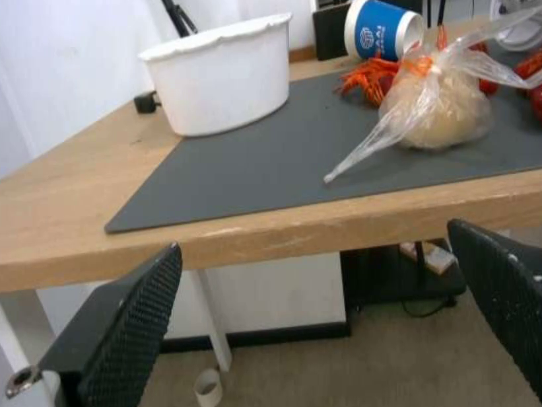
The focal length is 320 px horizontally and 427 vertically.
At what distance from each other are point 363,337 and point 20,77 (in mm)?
1225

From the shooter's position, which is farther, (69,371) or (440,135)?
(440,135)

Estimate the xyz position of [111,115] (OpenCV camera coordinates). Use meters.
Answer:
(-0.354, -0.147, 0.733)

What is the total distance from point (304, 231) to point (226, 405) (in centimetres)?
96.2

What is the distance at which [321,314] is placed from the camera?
1.10 m

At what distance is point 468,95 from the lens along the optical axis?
0.802 feet

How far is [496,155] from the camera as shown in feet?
0.79

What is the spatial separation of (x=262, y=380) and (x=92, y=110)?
824mm

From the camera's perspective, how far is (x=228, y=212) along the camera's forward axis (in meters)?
0.27

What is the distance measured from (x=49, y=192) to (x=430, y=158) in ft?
1.46

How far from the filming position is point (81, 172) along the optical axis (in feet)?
1.50

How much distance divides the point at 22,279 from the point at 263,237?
0.23 metres

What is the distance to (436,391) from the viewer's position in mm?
924

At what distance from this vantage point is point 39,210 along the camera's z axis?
38.0 centimetres

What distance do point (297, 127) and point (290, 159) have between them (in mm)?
84

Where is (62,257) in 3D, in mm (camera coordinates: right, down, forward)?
(-180, 35, 282)

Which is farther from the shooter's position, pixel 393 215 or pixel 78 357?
pixel 393 215

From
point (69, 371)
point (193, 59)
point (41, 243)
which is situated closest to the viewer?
point (69, 371)

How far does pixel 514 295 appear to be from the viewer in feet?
0.27

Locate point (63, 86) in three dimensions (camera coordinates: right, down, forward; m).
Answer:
(-0.588, -0.247, 0.935)

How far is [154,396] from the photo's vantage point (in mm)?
1154

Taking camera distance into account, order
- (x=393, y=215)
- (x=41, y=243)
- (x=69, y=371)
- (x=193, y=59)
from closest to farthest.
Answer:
(x=69, y=371) < (x=393, y=215) < (x=41, y=243) < (x=193, y=59)

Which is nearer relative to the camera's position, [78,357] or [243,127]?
[78,357]
